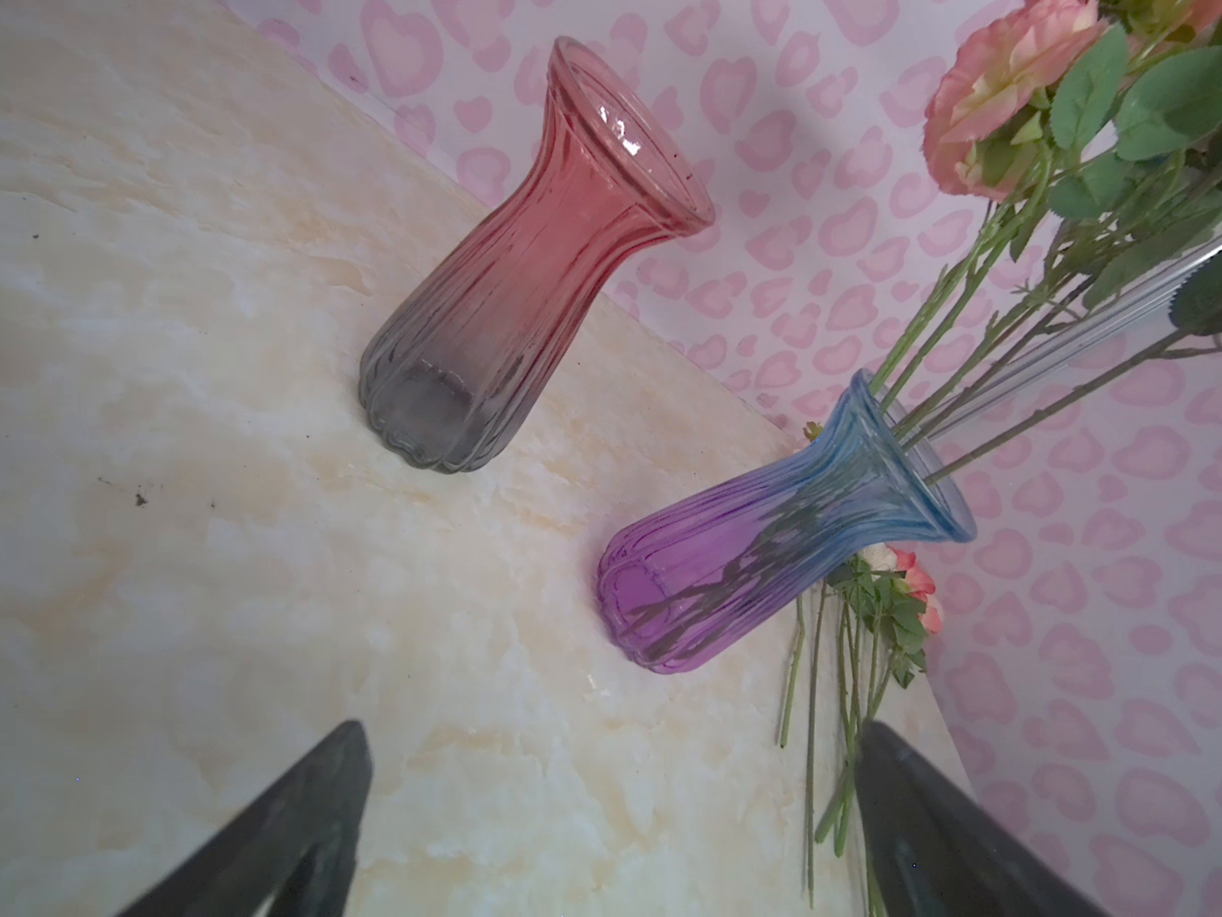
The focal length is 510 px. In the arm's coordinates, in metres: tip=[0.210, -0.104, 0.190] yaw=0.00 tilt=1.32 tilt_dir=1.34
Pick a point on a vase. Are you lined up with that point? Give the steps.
Vase: pixel (466, 351)
Where the gripper would land if it went straight down: (278, 879)
Error right in the picture ~ -0.015 m, after correcting for the viewing angle (in raw pixels, the point is right of the landing spot)
Error up in the picture ~ 0.203 m
Picture right, in the arm's axes = (cos(yaw), sin(yaw)) = (cos(0.00), sin(0.00)) = (1.000, 0.000)
Picture up, in the arm's axes = (-sin(yaw), cos(yaw)) = (0.000, 1.000)
Move = error right * picture right + error up * picture up = -0.015 * (1.000, 0.000) + 0.203 * (0.000, 1.000) = (-0.015, 0.203) m
Goal = tip + move = (0.210, -0.104) + (-0.015, 0.203) = (0.195, 0.099) m
Distance to move = sqrt((-0.015)**2 + 0.203**2) = 0.204 m
Lined up (within 0.02 m)? 0.204 >= 0.02, so no
